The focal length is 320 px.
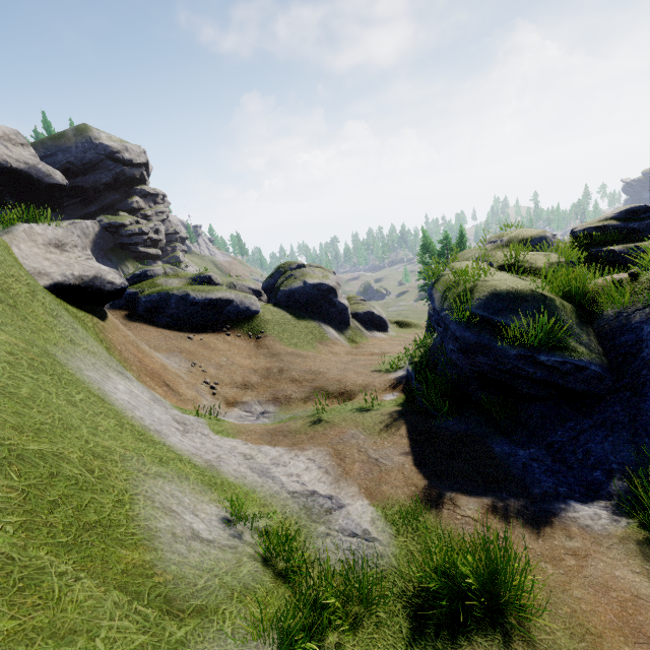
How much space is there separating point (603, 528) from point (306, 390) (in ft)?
32.6

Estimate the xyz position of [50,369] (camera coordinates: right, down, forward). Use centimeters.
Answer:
(-439, 71, 520)

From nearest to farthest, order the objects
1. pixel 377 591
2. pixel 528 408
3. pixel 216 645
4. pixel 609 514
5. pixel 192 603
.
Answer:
pixel 216 645 → pixel 192 603 → pixel 377 591 → pixel 609 514 → pixel 528 408

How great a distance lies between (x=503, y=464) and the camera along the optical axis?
20.3ft

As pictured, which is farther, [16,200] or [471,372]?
[16,200]

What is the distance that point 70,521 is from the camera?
10.6 feet

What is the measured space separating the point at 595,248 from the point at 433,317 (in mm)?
8858

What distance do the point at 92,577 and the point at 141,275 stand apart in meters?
19.1

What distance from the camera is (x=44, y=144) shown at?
4941 centimetres

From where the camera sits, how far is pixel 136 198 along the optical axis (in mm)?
58156

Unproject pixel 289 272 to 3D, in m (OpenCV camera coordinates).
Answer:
(-2.57, -3.83, 23.80)

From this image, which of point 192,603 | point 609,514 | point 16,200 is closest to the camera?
point 192,603

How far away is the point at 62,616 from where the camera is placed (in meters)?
2.49

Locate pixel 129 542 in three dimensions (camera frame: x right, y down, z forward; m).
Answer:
(-2.11, 2.35, 3.50)

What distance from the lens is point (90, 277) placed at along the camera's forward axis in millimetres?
9430

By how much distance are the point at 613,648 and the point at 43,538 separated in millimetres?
5649

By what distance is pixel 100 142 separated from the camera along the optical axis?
51.7 metres

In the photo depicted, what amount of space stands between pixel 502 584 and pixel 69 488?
5.15 meters

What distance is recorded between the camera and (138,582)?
3.18 m

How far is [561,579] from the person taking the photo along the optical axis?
4023 mm

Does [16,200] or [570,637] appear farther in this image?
[16,200]

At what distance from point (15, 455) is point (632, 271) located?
34.7ft

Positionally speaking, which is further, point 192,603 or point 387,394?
point 387,394
